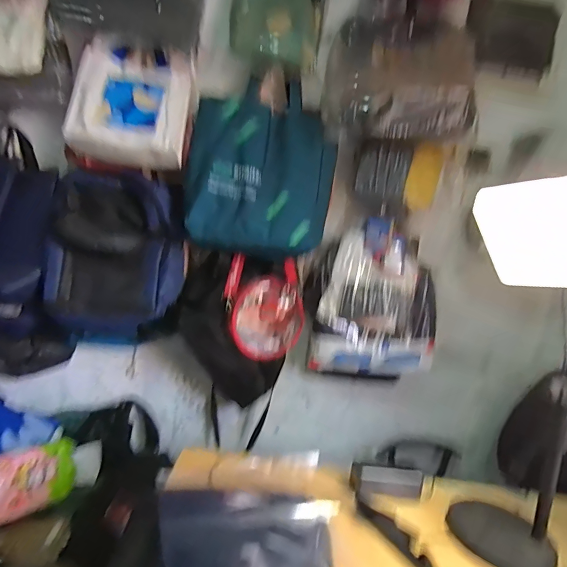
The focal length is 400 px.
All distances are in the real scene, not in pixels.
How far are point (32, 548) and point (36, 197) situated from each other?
0.961 meters

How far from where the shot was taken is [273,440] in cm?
136.2

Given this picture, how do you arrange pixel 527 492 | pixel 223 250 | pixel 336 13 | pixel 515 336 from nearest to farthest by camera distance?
pixel 527 492 → pixel 223 250 → pixel 336 13 → pixel 515 336

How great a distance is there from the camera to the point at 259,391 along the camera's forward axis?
4.138 ft

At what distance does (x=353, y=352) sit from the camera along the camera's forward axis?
3.914 feet

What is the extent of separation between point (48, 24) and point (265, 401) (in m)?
1.234

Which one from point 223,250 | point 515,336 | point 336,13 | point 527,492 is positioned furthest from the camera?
point 515,336

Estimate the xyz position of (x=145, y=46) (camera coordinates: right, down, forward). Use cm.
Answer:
(-39.1, -67.1, 112.0)

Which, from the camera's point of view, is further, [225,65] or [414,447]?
[414,447]

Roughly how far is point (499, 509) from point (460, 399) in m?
0.687

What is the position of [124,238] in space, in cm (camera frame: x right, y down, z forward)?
(-43.8, -12.5, 109.1)

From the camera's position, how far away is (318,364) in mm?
1204

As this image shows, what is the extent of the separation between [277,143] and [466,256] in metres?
0.687

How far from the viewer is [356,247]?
1.177m

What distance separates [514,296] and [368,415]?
24.41 inches

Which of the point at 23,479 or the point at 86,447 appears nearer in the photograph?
the point at 23,479

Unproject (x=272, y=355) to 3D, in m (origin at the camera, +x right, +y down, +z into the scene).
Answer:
(-0.031, 0.210, 1.155)

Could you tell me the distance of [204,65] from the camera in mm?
1125

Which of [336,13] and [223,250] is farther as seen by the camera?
[336,13]

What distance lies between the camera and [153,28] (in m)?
1.121

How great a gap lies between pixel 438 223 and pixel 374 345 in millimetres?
426

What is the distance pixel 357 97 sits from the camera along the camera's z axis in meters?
1.114

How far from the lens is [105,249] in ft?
3.479
